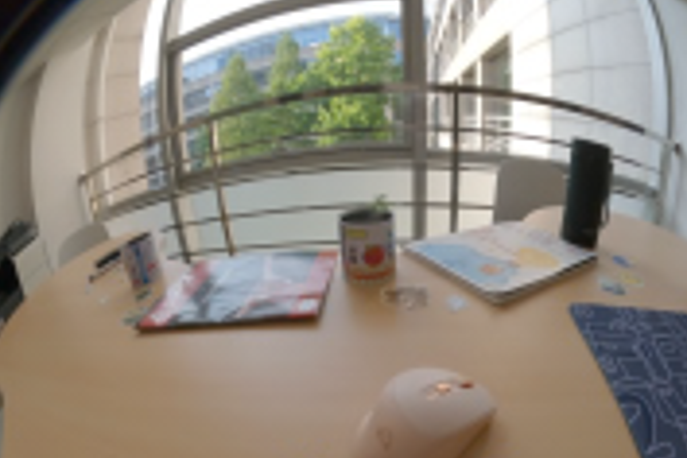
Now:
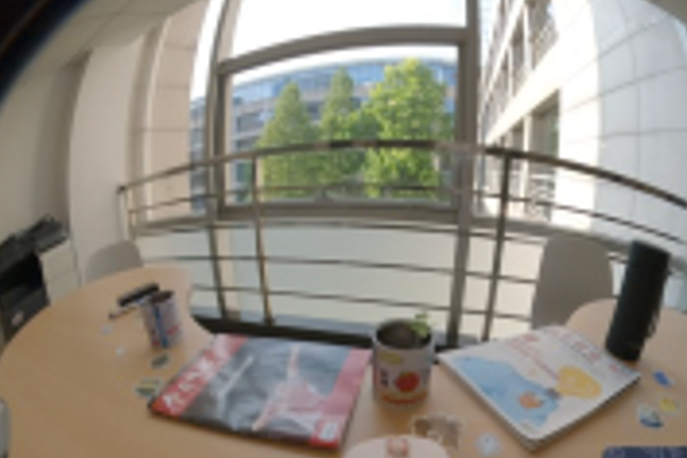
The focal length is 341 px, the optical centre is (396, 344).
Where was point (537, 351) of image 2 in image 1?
[494, 237]
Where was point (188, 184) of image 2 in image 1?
[144, 162]
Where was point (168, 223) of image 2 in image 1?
[130, 202]
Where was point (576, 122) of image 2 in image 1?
[528, 62]
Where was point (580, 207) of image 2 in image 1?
[535, 135]
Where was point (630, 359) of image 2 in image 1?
[587, 245]
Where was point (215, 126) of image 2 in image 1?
[168, 103]
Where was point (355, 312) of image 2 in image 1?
hidden
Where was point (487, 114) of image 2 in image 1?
[437, 62]
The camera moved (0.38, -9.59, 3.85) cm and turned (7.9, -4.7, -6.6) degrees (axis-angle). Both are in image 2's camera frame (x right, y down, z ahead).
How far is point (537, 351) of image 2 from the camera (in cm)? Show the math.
Same point in image 1: (494, 237)
Lens distortion: too large to triangulate
Estimated depth ≈ 51.4 cm
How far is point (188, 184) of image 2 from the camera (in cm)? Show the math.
Same point in image 1: (144, 162)
Lens distortion: too large to triangulate
Estimated depth ≈ 177.7 cm
